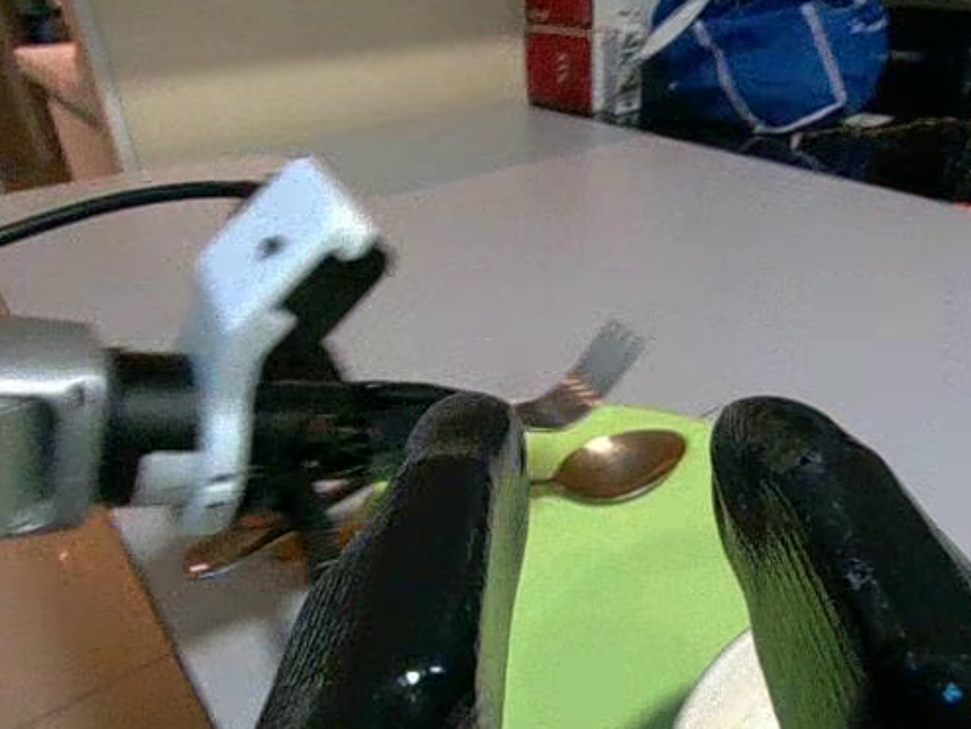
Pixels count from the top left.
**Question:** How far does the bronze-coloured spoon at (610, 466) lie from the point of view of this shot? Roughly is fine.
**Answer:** 36 centimeters.

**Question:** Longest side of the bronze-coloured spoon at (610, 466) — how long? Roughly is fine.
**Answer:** It's 6 centimeters long.

